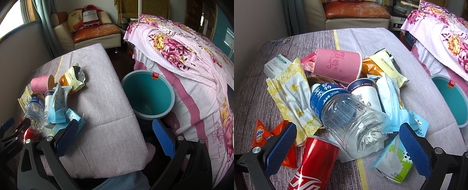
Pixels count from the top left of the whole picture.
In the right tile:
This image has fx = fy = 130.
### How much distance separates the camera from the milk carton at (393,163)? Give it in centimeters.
Roughly 14.5 cm from the viewpoint.

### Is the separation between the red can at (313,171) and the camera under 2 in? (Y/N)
N

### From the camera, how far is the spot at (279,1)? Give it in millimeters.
I'd say 665 mm.

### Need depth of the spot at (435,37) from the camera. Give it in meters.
0.503 m or so.

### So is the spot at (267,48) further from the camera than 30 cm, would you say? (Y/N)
Y

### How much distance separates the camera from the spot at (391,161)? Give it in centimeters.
Estimated at 14.6 cm.

